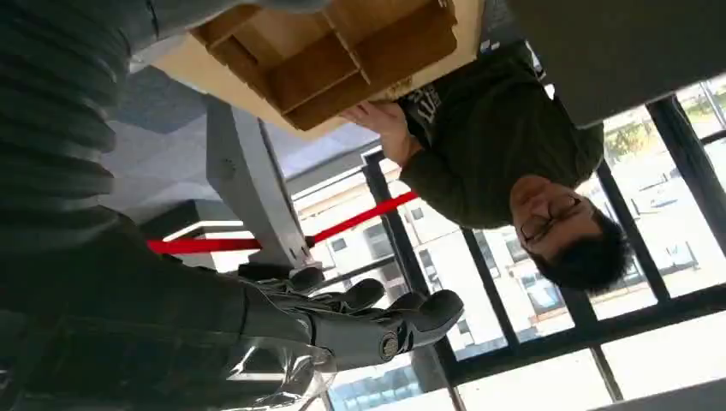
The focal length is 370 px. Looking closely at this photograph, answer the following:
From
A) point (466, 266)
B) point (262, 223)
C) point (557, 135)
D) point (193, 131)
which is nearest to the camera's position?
point (557, 135)

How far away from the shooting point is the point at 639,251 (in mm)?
2615

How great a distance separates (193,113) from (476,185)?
1631 millimetres

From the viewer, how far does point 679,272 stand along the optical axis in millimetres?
2553

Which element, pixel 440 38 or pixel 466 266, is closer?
pixel 440 38

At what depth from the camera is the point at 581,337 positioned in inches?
108.85

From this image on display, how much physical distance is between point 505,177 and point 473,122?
0.16 m

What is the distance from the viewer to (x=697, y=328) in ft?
8.35

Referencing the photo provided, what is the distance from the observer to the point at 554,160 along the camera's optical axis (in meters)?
0.87

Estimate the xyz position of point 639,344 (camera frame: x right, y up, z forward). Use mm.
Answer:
(1992, -984, 2641)

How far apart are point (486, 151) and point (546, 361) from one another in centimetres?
260.0

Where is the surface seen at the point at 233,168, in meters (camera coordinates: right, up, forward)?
(-0.515, 0.158, 1.462)

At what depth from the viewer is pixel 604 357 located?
2715 mm

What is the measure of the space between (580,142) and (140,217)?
3311mm

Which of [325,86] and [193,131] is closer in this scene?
[325,86]

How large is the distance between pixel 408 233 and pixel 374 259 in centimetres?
43.9

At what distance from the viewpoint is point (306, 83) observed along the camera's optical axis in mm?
391

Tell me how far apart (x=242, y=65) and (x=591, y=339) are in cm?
319.4

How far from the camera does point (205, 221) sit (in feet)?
10.68

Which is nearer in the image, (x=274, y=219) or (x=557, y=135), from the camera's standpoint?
(x=557, y=135)

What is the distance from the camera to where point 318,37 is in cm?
38.6

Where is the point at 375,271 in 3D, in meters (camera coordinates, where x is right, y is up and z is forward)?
(0.117, -0.622, 3.670)

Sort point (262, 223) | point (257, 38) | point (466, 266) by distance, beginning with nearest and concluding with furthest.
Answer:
point (257, 38)
point (262, 223)
point (466, 266)
